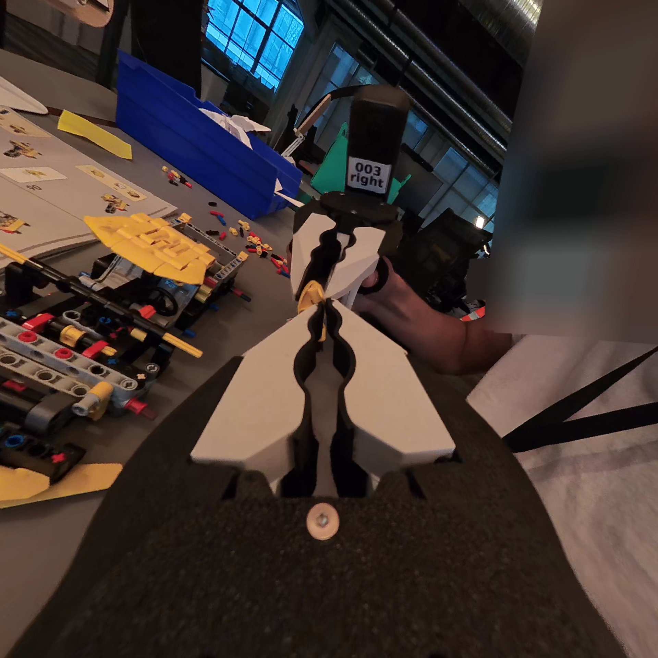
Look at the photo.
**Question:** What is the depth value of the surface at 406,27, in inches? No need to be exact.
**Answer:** 162 inches

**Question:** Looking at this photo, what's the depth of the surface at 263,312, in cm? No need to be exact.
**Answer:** 31 centimeters

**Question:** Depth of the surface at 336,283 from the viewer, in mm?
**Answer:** 178 millimeters

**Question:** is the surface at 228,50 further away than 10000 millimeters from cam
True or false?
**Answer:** false

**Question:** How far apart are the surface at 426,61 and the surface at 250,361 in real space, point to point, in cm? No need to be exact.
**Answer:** 636 centimeters

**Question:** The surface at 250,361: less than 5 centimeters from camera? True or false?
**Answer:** false

